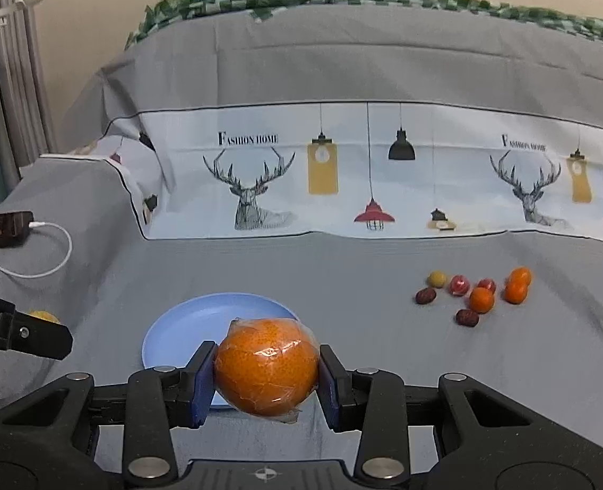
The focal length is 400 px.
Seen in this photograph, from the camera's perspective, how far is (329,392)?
0.344 feet

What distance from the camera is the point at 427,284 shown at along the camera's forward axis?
1.958 ft

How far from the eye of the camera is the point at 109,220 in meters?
0.608

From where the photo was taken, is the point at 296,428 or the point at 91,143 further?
the point at 91,143

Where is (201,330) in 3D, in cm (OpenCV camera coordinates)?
(-12.9, 11.2, 50.1)

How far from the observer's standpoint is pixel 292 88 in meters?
0.790

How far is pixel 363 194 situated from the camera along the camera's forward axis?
0.802 metres

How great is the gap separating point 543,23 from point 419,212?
24.29 inches

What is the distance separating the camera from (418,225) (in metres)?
0.758

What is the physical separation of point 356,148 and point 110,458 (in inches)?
27.72

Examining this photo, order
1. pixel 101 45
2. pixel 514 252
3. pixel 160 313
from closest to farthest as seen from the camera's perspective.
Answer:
1. pixel 160 313
2. pixel 514 252
3. pixel 101 45

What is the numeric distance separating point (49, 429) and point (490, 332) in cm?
53.8

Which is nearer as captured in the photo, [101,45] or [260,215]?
[260,215]

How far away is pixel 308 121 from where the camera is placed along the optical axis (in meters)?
0.803

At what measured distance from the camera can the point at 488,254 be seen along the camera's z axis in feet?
2.171

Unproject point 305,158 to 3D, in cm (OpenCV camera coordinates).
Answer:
(1.0, -17.9, 81.7)

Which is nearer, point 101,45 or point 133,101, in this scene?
point 133,101

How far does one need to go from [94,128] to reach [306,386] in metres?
0.945

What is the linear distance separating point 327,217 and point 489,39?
0.551 m

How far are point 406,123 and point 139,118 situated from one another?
57.2 cm

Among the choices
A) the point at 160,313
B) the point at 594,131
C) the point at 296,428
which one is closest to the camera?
the point at 296,428

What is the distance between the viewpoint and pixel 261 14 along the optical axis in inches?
30.20

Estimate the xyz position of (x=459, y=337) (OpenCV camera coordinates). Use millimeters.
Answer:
(212, 120, 489)
